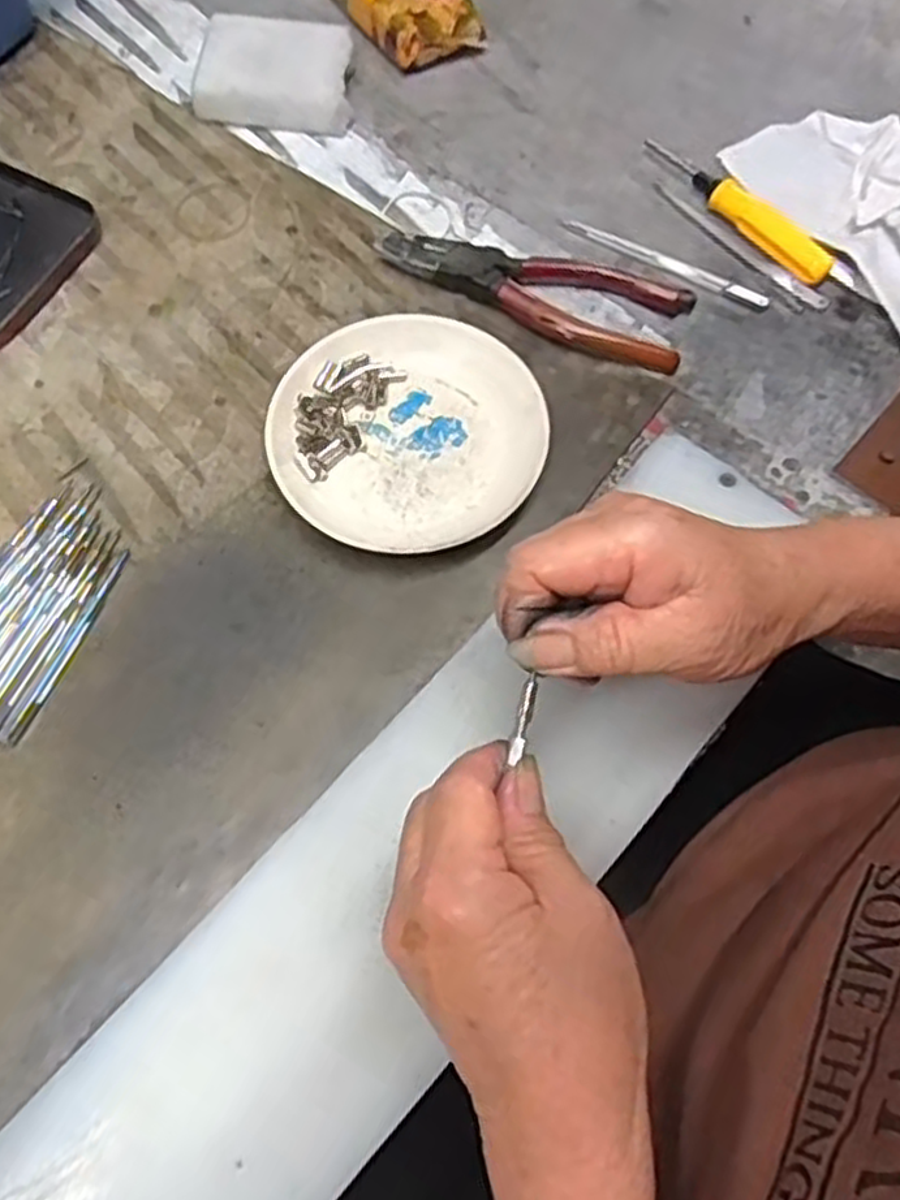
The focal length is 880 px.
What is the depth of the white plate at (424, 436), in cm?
39.0
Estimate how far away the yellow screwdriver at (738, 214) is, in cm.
44.1
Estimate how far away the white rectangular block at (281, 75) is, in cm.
48.6
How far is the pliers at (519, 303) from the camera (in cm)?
42.8
